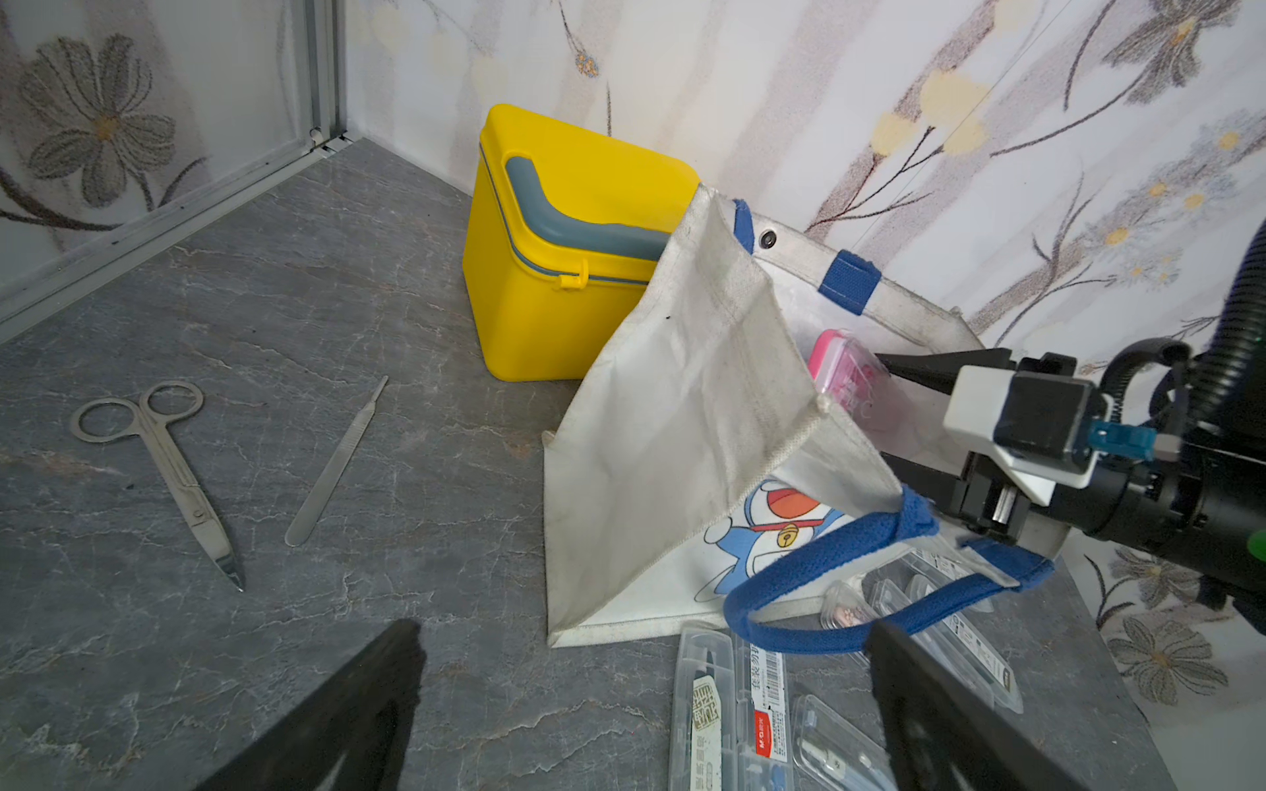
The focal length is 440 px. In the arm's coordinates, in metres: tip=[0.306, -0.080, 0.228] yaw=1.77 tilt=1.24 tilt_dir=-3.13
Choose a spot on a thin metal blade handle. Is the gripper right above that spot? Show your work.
Thin metal blade handle: at (310, 512)
Where the gripper would land: (452, 740)
Gap right in the image ≈ -0.108 m
Gap up in the image ≈ 0.097 m
Image right, in the arm's axes = (cos(yaw), sin(yaw)) = (cos(1.77), sin(1.77)) = (-0.198, 0.980)
Image up, in the arm's axes = (-sin(yaw), cos(yaw)) = (-0.980, -0.198)
Move = gap right · image right + gap up · image up = -0.108 · (-0.198, 0.980) + 0.097 · (-0.980, -0.198) = (-0.074, -0.125) m
New position = tip + move = (0.306, -0.080) + (-0.074, -0.125) = (0.232, -0.205) m
Distance to move = √((-0.074)² + (-0.125)²) = 0.145 m
Lined up (within 0.02 m)? 0.145 ≥ 0.02, so no
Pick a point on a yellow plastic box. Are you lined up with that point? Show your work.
Yellow plastic box: at (582, 202)
Where the gripper would land: (452, 740)
Gap right in the image ≈ -0.015 m, after correcting for the viewing angle (in raw pixels, the point is right of the landing spot)
Gap up in the image ≈ 0.268 m
Image right, in the arm's axes = (cos(yaw), sin(yaw)) = (cos(1.77), sin(1.77)) = (-0.198, 0.980)
Image up, in the arm's axes = (-sin(yaw), cos(yaw)) = (-0.980, -0.198)
Move = gap right · image right + gap up · image up = -0.015 · (-0.198, 0.980) + 0.268 · (-0.980, -0.198) = (-0.260, -0.068) m
New position = tip + move = (0.306, -0.080) + (-0.260, -0.068) = (0.046, -0.148) m
Distance to move = √((-0.260)² + (-0.068)²) = 0.269 m
Lined up (within 0.02 m)? 0.269 ≥ 0.02, so no
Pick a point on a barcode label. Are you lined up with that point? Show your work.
Barcode label: at (767, 723)
Where the gripper would land: (452, 740)
Gap right in the image ≈ 0.202 m
Gap up in the image ≈ 0.014 m
Image right, in the arm's axes = (cos(yaw), sin(yaw)) = (cos(1.77), sin(1.77)) = (-0.198, 0.980)
Image up, in the arm's axes = (-sin(yaw), cos(yaw)) = (-0.980, -0.198)
Move = gap right · image right + gap up · image up = 0.202 · (-0.198, 0.980) + 0.014 · (-0.980, -0.198) = (-0.054, 0.195) m
New position = tip + move = (0.306, -0.080) + (-0.054, 0.195) = (0.252, 0.115) m
Distance to move = √((-0.054)² + 0.195²) = 0.202 m
Lined up (within 0.02 m)? 0.202 ≥ 0.02, so no
